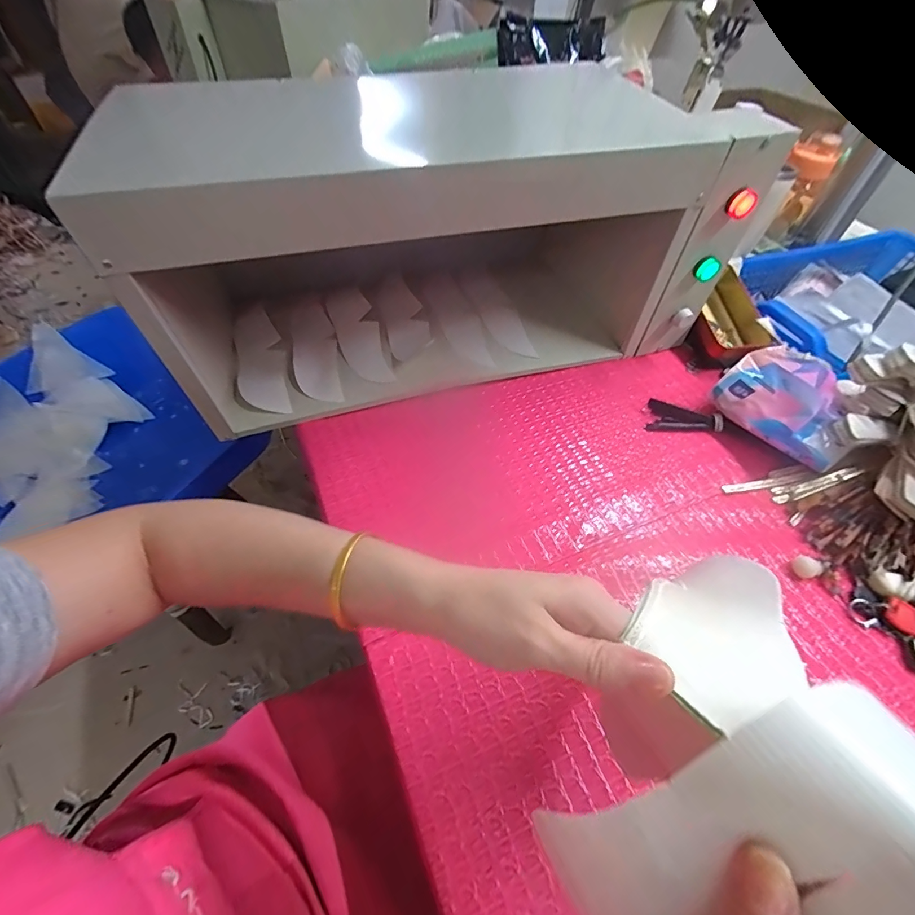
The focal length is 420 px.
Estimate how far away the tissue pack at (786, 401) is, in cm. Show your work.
Endpoints: (722, 376), (845, 452)
Actual size ≈ 17.4 cm
Size in the image = √((845 − 722)² + (452 − 376)²) = 145 px
Depth = focal length × actual size / size in the image = 420 × 17.4 / 145 = 50.4 cm
